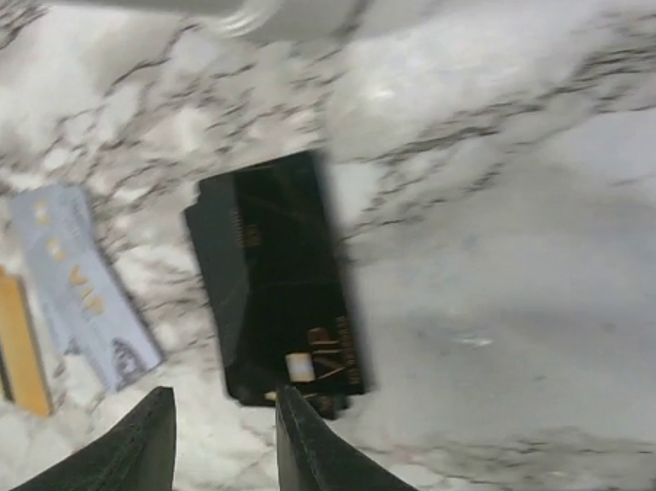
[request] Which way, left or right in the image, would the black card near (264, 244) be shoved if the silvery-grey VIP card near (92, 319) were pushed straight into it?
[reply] Right
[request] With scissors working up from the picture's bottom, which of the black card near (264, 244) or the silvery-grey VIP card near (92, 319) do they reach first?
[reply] The silvery-grey VIP card
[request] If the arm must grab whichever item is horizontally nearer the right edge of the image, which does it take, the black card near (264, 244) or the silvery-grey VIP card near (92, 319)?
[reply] The black card
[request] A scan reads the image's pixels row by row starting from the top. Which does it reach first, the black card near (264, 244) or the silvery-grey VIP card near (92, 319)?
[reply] The black card
